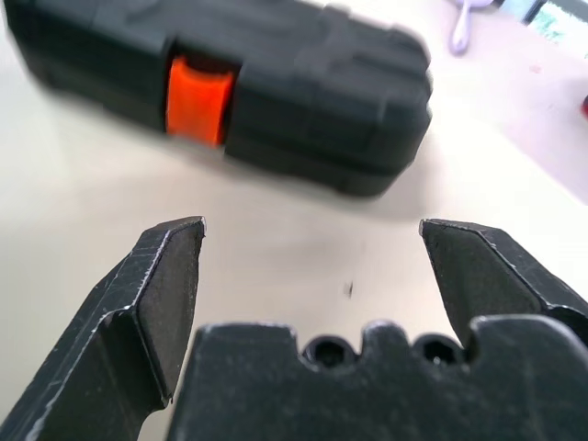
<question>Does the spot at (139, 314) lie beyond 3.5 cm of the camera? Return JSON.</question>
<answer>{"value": true}</answer>
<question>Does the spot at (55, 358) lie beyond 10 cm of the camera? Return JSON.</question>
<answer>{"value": false}</answer>
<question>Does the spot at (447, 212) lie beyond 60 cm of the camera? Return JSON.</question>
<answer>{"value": false}</answer>
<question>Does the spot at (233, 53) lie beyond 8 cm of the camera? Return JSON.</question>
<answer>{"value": true}</answer>
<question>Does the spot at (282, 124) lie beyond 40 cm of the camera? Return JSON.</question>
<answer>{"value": false}</answer>
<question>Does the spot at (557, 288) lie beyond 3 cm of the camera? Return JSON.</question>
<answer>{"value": true}</answer>
